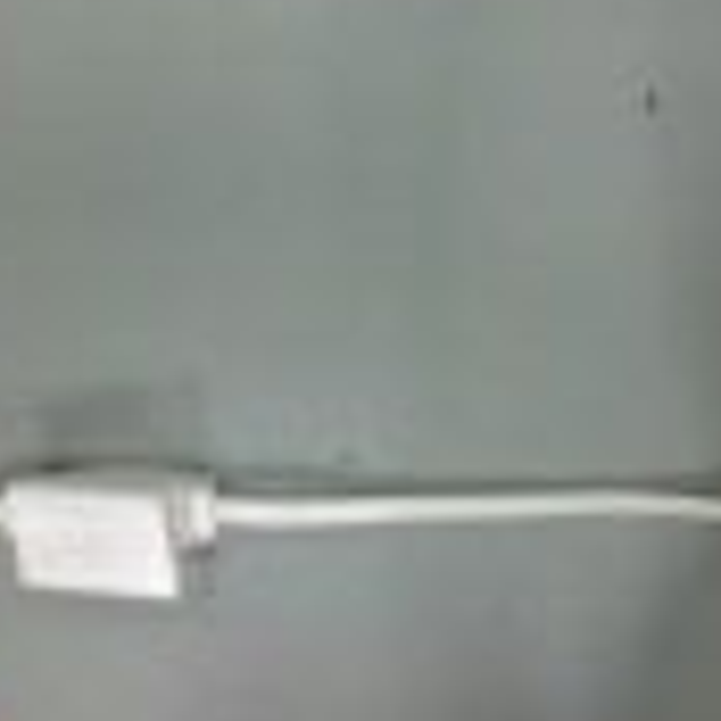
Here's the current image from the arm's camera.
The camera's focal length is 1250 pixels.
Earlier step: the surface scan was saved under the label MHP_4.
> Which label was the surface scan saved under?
The surface scan was saved under the label MHP_4.
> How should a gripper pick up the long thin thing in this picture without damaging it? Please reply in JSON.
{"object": "white cable", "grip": "gentle pinch around the cord", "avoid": ["sharp bends", "hard squeezing", "yanking"], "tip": "lift slowly in case it is attached to something out of view"}
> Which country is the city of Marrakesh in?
Marrakesh is in Morocco.
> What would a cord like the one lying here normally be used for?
A cord like this is normally used to carry electrical power or data between devices.
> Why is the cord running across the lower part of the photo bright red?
The cord isn't red; it's white.
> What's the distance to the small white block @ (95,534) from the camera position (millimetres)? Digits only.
329
